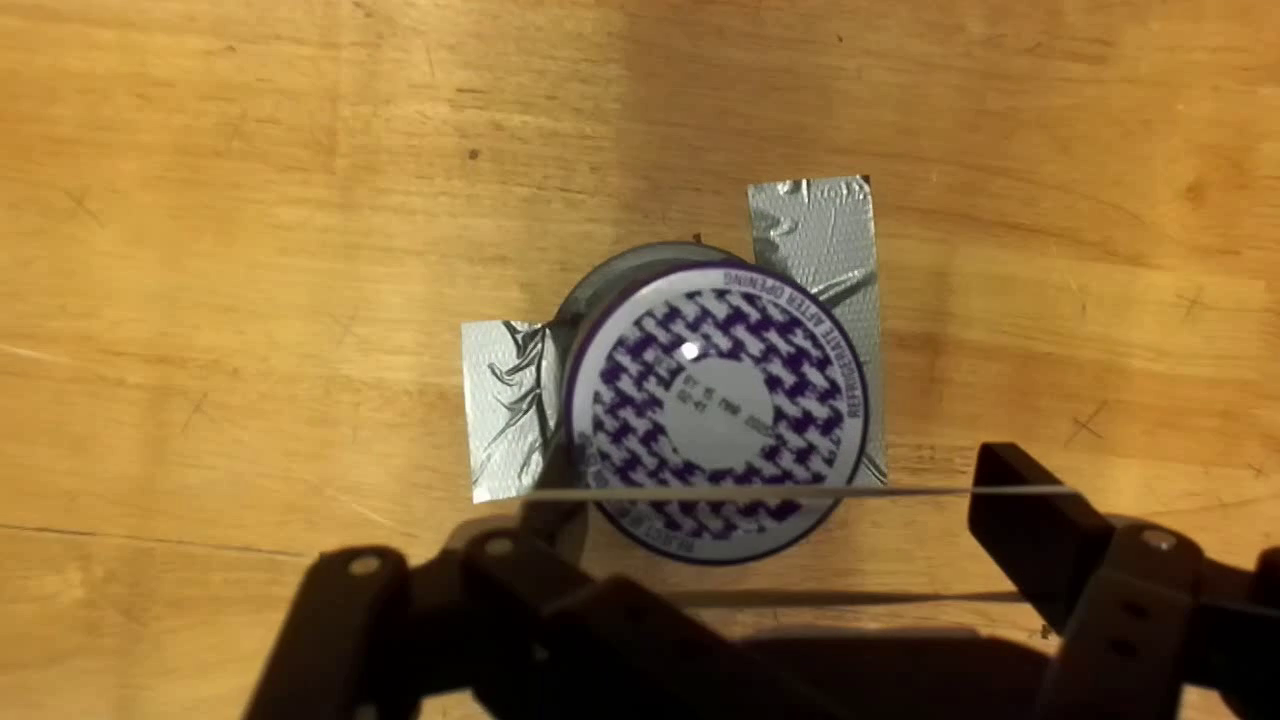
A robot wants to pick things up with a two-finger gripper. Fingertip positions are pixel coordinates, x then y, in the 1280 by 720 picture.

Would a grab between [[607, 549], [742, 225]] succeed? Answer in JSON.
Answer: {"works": true}

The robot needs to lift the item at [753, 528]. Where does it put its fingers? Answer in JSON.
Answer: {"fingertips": [[587, 532], [819, 267]]}

